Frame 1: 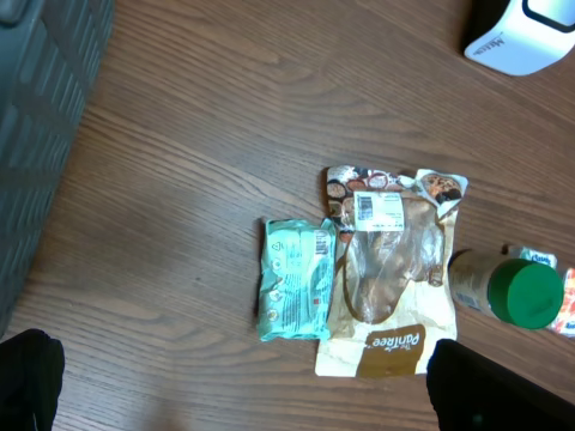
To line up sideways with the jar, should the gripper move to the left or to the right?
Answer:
right
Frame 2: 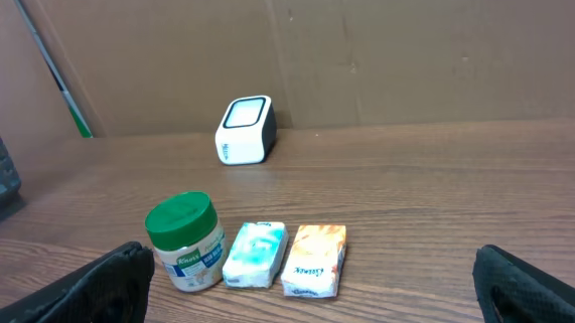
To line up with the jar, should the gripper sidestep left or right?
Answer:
left
